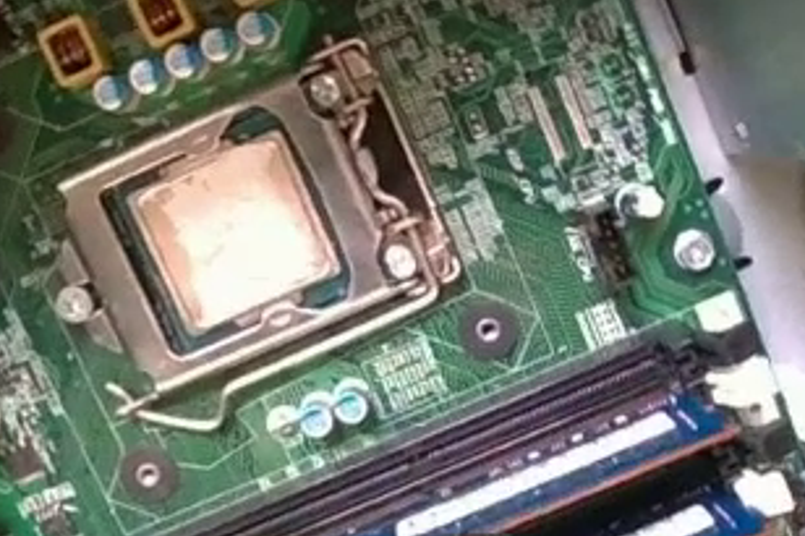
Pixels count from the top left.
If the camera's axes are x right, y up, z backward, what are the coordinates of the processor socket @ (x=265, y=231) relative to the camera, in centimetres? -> (-2.1, 1.2, -19.8)
